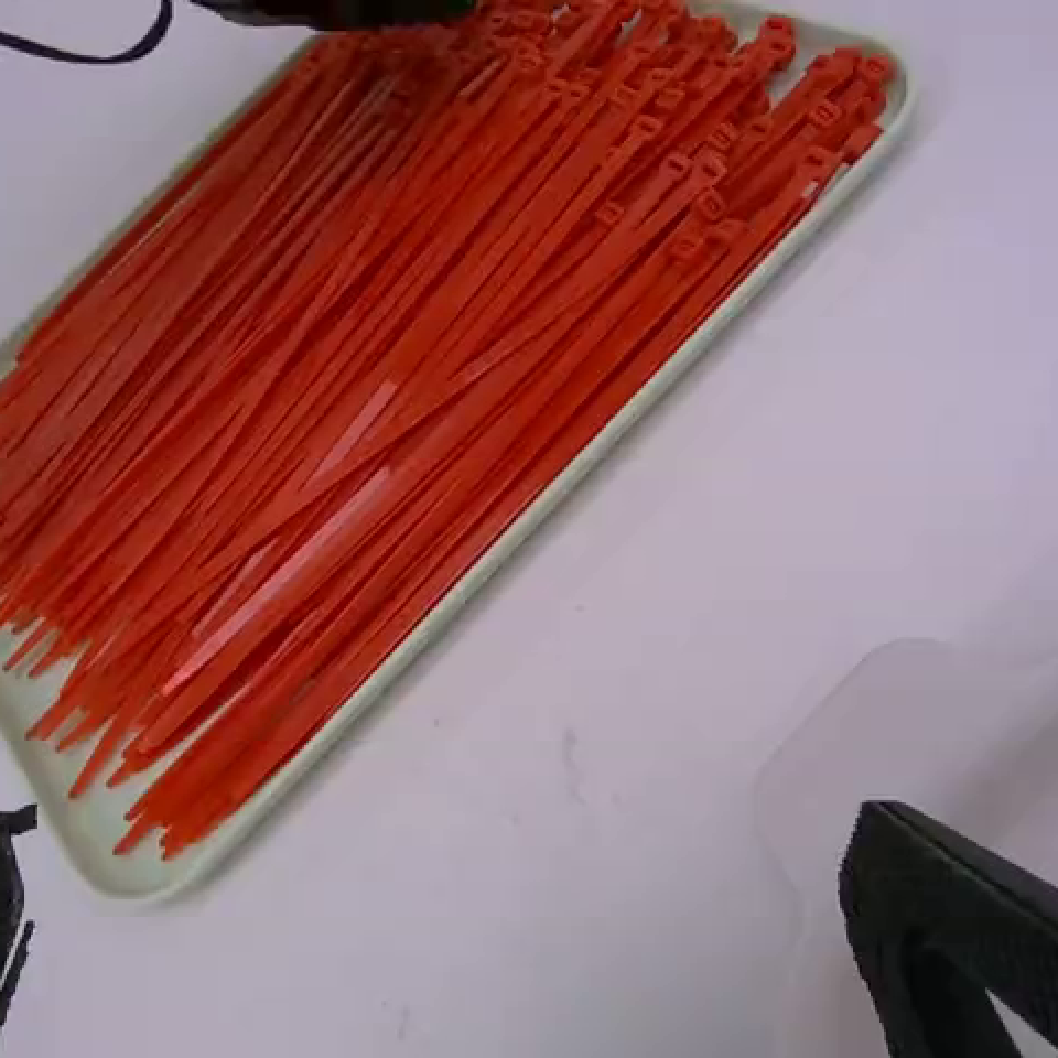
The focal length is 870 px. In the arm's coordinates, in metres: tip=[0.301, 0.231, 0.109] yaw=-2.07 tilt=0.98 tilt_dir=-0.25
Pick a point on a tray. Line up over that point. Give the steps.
Tray: at (144, 865)
Where the gripper would land: (645, 928)
Error right in the image ≈ -0.151 m
Error up in the image ≈ 0.022 m
Image right, in the arm's axes = (cos(yaw), sin(yaw)) = (cos(-2.07), sin(-2.07)) = (-0.479, -0.878)
Image up, in the arm's axes = (-sin(yaw), cos(yaw)) = (0.878, -0.479)
Move = error right × image right + error up × image up = -0.151 × (-0.479, -0.878) + 0.022 × (0.878, -0.479) = (0.092, 0.122) m
New position = tip + move = (0.301, 0.231) + (0.092, 0.122) = (0.393, 0.353) m
Length of the move = √(0.092² + 0.122²) = 0.153 m
Lined up before moving (within 0.02 m)? 0.153 ≥ 0.02, so no
